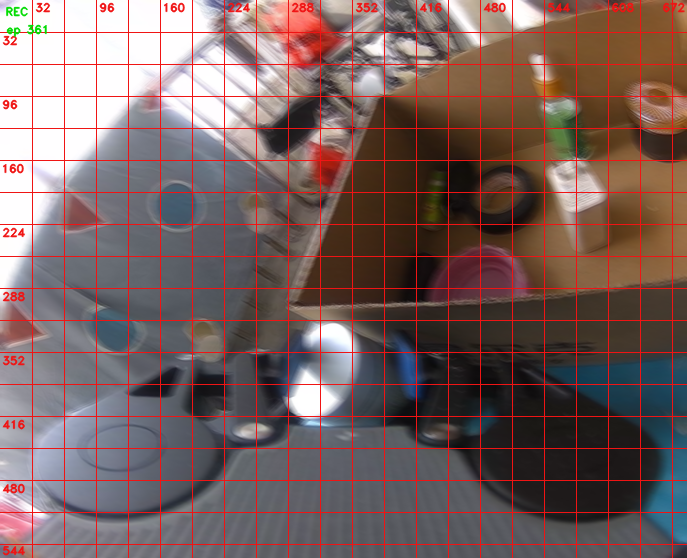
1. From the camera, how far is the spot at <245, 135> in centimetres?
150.4 cm.
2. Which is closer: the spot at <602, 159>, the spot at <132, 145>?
The spot at <602, 159>.
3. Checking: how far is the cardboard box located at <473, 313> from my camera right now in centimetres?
12.2 cm.
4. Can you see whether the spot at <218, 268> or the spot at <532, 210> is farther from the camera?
The spot at <218, 268>.
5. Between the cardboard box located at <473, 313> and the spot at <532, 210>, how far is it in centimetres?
17.5 cm.
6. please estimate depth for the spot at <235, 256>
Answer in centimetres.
135.7 cm.
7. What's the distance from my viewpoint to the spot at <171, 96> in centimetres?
120.1 cm.
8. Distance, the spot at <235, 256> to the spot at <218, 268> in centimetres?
10.1 cm.
